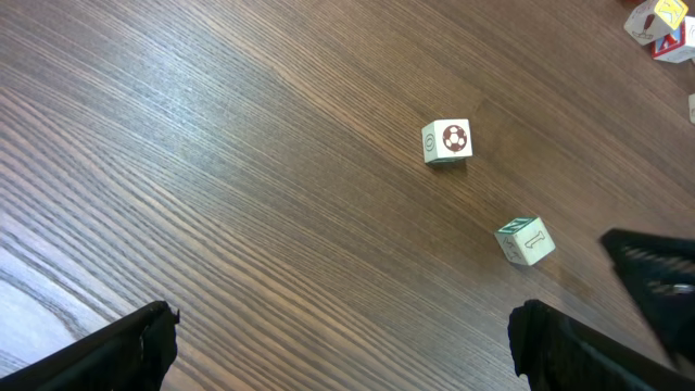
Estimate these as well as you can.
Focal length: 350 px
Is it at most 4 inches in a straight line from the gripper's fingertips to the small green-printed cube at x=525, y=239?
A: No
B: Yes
A
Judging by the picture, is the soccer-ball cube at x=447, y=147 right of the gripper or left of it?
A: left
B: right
B
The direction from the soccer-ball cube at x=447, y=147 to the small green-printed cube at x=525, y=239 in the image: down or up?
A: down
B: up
A
